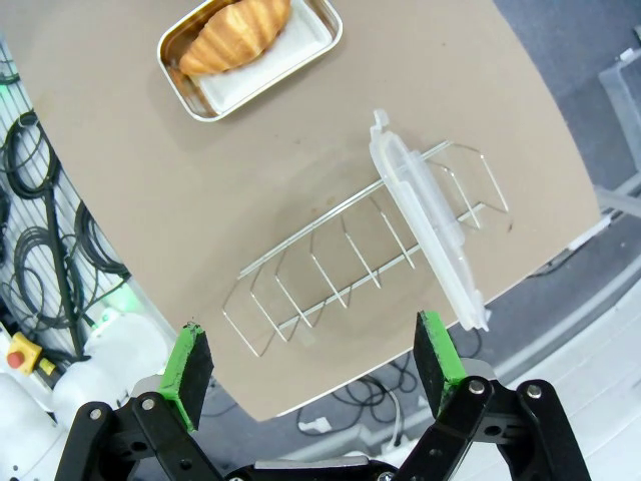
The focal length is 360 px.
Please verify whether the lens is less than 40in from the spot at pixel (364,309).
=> yes
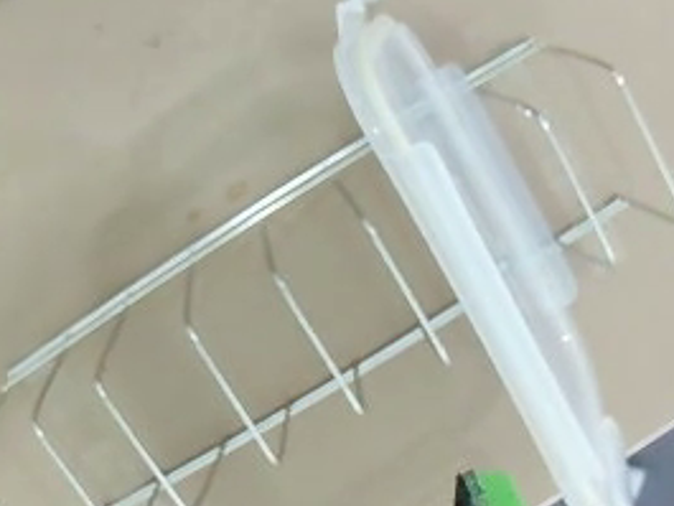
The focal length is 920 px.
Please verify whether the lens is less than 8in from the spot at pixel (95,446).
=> no
